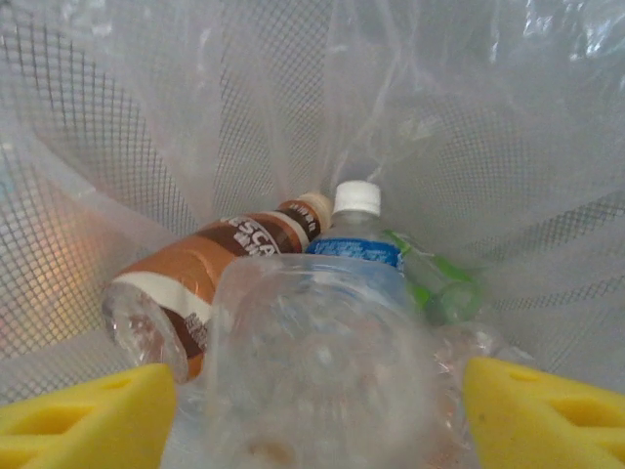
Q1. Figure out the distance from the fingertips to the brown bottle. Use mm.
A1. roughly 92 millimeters

